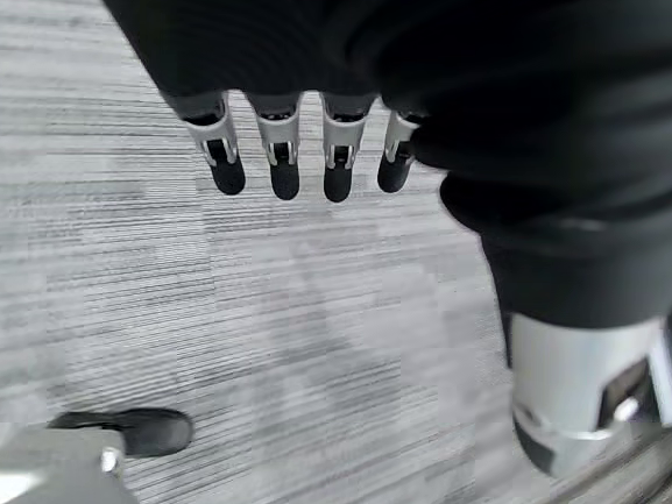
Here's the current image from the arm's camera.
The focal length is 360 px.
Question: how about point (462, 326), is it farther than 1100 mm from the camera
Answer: No

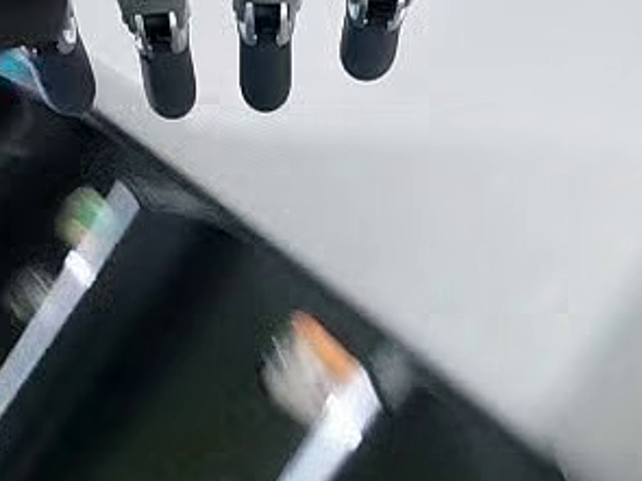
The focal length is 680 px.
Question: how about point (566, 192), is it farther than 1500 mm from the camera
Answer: No

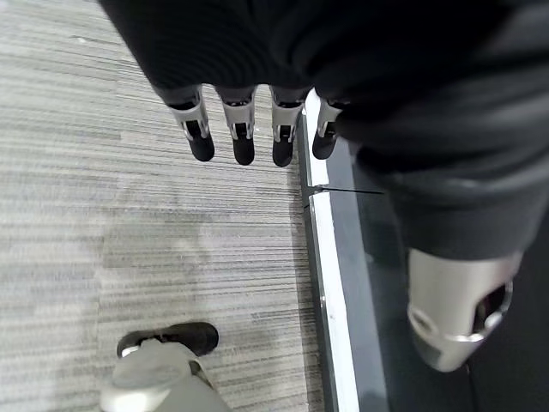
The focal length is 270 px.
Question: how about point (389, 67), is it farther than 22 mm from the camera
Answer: Yes

